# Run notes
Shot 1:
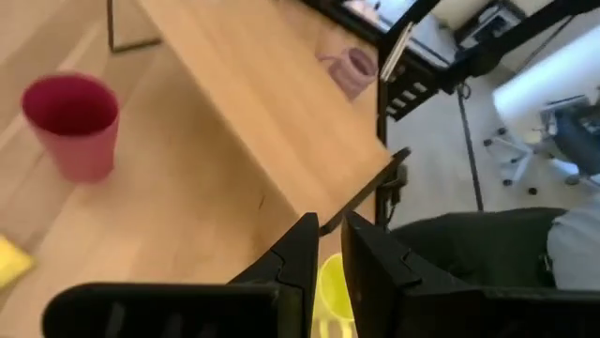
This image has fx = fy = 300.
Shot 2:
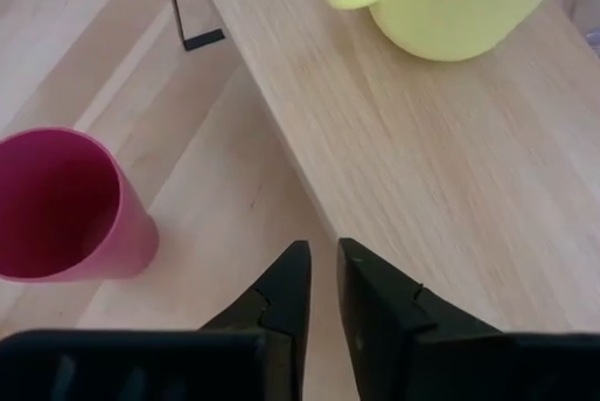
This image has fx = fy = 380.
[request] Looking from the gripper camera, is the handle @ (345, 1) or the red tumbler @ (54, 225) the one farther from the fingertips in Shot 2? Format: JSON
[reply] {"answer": "red tumbler"}
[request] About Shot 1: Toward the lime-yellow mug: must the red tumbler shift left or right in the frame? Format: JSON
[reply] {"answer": "right"}
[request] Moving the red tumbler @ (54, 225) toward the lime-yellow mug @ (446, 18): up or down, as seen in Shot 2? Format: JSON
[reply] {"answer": "up"}
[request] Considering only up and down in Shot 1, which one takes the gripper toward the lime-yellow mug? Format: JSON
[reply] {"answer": "down"}
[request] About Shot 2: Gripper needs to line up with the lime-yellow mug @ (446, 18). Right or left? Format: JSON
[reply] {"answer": "right"}
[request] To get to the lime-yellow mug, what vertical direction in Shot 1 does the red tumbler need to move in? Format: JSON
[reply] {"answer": "down"}
